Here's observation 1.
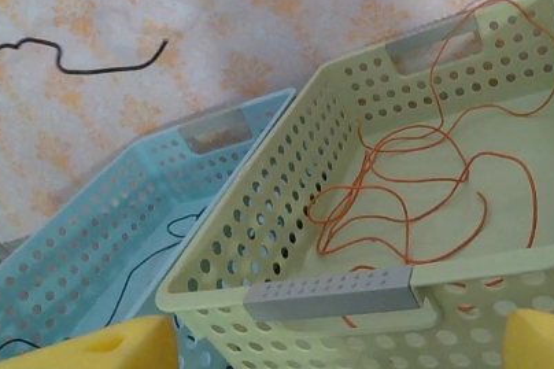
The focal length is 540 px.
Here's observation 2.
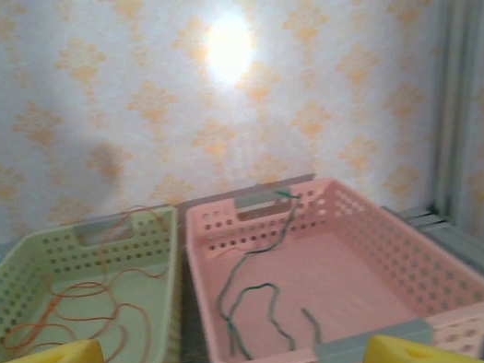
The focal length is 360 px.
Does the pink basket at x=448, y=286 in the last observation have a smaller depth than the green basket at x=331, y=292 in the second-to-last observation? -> no
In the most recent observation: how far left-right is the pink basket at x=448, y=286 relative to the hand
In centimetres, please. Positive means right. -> 18.1
